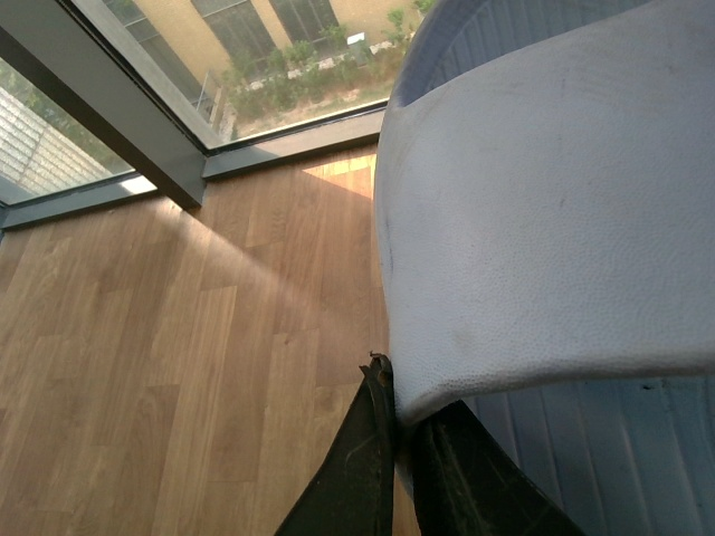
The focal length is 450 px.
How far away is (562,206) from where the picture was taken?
71 mm

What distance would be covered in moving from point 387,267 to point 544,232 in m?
0.04

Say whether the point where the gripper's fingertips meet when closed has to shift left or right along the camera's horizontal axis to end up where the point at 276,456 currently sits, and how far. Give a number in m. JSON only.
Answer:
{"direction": "left", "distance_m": 0.140}

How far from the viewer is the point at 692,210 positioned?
6.4cm

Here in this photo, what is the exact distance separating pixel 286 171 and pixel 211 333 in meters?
0.41

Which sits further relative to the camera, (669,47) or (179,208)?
(179,208)

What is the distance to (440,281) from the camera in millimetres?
79

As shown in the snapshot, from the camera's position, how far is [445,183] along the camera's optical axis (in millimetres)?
86

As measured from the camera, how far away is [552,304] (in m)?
0.07

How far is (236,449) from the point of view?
75.2cm

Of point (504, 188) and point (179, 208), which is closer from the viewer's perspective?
point (504, 188)

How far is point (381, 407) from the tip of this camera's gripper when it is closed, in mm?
29

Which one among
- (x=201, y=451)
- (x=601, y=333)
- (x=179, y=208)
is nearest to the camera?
(x=601, y=333)

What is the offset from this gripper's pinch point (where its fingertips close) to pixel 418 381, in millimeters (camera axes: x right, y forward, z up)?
(1, -27, 3)

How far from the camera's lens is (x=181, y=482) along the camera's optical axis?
2.499 ft

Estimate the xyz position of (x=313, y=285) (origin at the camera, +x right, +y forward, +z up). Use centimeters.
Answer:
(-8.4, 85.7, -2.1)

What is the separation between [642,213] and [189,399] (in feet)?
2.90

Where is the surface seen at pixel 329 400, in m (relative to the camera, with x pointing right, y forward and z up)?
(-0.046, 0.733, -0.207)

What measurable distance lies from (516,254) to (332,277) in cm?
78.3

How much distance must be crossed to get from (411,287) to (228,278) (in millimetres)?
910

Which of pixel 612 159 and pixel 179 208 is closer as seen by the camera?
pixel 612 159

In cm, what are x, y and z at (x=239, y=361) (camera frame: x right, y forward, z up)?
(-22.0, 83.6, -16.3)

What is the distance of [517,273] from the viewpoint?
2.76 inches

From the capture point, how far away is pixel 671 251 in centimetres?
6.3

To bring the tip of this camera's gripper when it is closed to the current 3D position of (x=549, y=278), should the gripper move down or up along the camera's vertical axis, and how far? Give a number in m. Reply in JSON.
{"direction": "up", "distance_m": 0.021}

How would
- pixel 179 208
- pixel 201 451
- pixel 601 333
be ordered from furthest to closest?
pixel 179 208
pixel 201 451
pixel 601 333

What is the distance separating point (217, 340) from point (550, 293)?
34.54 inches
